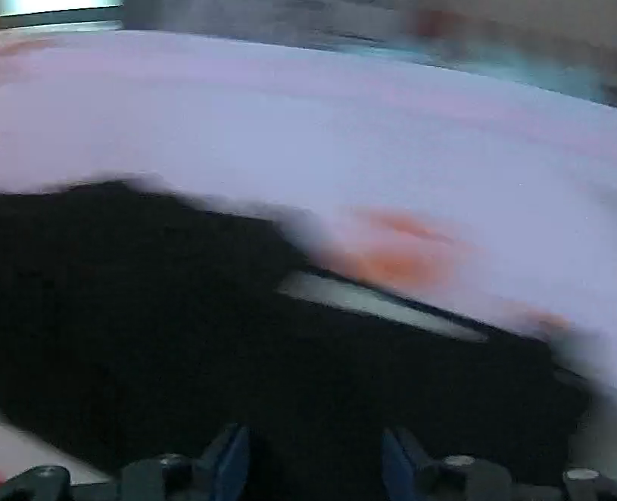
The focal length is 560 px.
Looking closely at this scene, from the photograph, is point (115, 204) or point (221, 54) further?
point (221, 54)

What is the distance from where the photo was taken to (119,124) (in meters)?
0.332

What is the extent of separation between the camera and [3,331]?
0.189m

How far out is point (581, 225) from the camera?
26.0 centimetres

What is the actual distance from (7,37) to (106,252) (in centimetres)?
41.1

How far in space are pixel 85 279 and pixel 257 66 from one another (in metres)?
0.244

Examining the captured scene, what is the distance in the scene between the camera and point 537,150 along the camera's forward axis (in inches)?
12.39

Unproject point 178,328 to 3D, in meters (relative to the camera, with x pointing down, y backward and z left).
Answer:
(0.027, -0.195, 0.047)

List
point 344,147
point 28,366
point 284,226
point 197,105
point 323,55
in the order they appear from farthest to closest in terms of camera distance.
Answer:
1. point 323,55
2. point 197,105
3. point 344,147
4. point 284,226
5. point 28,366

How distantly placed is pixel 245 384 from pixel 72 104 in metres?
0.277

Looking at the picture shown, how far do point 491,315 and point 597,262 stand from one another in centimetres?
7.1

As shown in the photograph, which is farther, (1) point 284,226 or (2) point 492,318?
(1) point 284,226

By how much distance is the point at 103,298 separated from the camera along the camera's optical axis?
8.03 inches

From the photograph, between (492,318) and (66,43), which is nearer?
(492,318)

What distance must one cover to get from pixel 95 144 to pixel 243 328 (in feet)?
0.597

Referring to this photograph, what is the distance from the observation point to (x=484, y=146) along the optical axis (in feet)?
1.033

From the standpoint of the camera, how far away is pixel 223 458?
0.346ft

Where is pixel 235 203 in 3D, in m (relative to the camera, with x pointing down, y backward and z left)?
(-0.023, -0.268, 0.035)

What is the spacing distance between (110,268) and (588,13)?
65.71 inches

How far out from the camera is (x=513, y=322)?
21.1cm

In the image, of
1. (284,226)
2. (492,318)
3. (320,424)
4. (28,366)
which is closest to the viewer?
(320,424)

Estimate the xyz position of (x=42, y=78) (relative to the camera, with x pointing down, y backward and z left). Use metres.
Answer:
(-0.141, -0.399, 0.211)

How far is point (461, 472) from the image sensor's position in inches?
3.54
